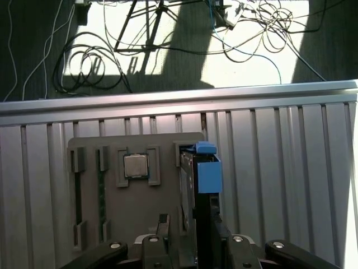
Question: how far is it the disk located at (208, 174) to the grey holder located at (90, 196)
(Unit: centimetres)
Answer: 21.8cm

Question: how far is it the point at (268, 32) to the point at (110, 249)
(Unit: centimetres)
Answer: 140.8cm

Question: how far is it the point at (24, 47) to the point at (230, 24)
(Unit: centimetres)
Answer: 112.6cm

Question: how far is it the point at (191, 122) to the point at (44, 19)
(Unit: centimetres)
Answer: 127.4cm

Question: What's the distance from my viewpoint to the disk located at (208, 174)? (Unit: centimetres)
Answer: 18.9cm

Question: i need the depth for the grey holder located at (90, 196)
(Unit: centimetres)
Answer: 32.8cm

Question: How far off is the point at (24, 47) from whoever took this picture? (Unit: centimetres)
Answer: 117.4cm

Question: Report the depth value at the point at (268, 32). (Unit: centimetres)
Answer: 123.6cm

